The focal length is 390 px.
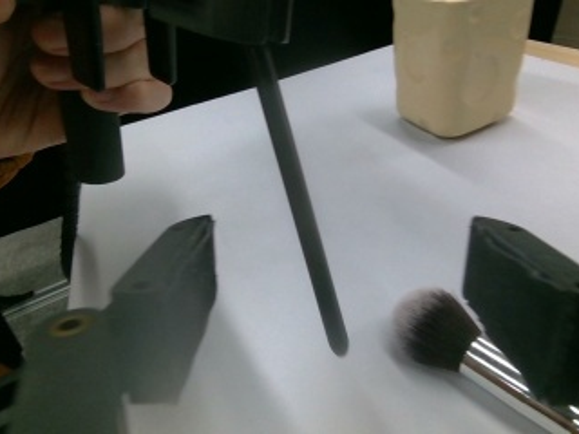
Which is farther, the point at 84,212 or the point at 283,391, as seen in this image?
the point at 84,212

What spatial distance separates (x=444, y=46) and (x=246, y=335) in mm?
238

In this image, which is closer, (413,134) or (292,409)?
(292,409)

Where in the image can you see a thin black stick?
(299, 198)

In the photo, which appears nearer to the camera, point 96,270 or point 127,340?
point 127,340

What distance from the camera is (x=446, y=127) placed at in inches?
12.37

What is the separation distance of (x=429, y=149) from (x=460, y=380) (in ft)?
0.660

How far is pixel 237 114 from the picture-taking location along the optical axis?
0.456 meters

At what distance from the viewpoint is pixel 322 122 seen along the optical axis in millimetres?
398

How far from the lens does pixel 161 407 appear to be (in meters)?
0.189

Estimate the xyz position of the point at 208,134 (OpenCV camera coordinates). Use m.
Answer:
(-0.086, -0.089, 0.428)

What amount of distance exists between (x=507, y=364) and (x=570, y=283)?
105 millimetres

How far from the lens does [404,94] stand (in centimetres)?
34.1

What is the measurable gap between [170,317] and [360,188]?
0.779ft

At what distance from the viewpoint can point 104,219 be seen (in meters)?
0.333

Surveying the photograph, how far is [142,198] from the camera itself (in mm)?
350

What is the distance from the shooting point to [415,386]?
171 mm

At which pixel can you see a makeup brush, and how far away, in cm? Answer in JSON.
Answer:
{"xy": [433, 330], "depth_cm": 16.5}

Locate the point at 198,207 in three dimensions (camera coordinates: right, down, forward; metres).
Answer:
(-0.073, -0.008, 0.319)
